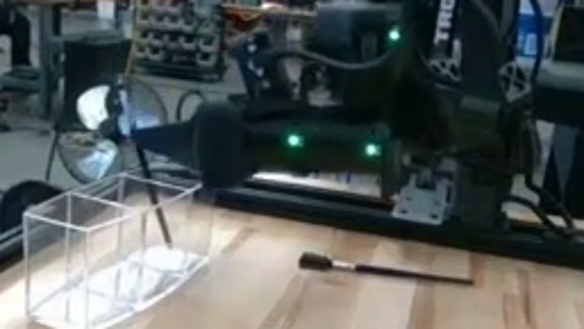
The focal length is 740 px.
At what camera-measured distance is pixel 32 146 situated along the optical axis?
3114 millimetres

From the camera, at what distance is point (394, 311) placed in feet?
1.425

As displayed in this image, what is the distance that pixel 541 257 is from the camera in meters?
0.541

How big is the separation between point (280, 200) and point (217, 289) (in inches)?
5.81

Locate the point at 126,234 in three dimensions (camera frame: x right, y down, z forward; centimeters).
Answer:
(-11.6, 4.9, 50.1)

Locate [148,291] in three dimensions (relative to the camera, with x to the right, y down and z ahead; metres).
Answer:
(-0.087, 0.077, 0.432)

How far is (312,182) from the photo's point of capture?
0.620 m

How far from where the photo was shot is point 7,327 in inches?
15.08

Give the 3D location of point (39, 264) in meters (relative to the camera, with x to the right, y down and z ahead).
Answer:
(-0.160, 0.063, 0.452)

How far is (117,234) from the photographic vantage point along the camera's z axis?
1.636 ft

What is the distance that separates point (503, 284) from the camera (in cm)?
48.0

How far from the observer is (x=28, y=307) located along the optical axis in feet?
1.313

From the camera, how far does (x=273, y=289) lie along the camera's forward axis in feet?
1.472
